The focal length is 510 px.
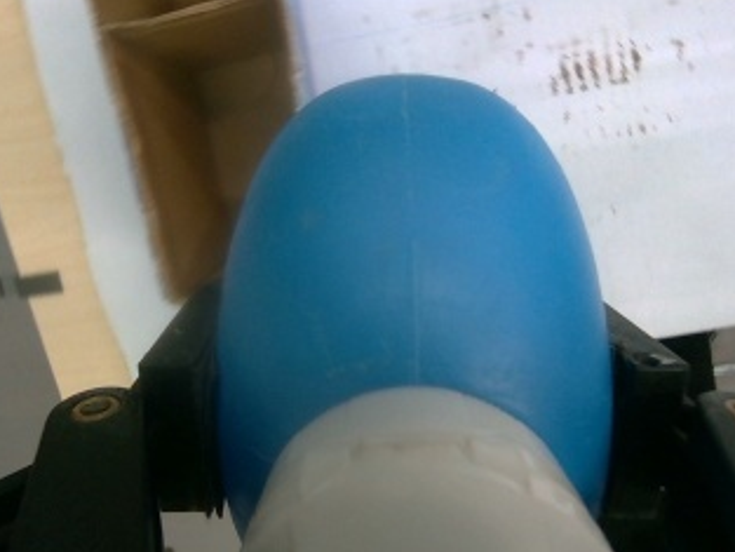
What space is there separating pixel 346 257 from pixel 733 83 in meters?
0.48

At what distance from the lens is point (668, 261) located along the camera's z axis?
455 millimetres

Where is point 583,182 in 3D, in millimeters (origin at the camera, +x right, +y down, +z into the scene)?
(181, -79, 439)

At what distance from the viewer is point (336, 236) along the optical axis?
7.2 cm

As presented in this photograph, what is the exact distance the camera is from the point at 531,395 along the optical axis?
69mm

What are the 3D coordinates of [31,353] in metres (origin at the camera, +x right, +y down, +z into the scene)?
(-0.795, 0.183, 1.152)

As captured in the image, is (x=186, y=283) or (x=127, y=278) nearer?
(x=186, y=283)

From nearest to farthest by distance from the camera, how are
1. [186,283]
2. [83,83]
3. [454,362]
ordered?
[454,362] → [186,283] → [83,83]

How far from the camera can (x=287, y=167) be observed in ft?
0.26

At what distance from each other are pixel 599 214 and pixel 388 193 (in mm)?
422

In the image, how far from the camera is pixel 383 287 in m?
0.07

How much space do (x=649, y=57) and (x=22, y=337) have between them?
130.4 cm

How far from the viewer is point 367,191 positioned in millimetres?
74

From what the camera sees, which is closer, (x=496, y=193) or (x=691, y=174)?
(x=496, y=193)

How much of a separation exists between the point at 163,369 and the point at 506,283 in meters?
0.05

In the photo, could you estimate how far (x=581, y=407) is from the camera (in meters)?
0.07

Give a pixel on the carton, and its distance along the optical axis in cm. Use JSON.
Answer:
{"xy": [191, 123], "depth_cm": 37.7}

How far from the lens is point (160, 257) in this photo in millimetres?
284
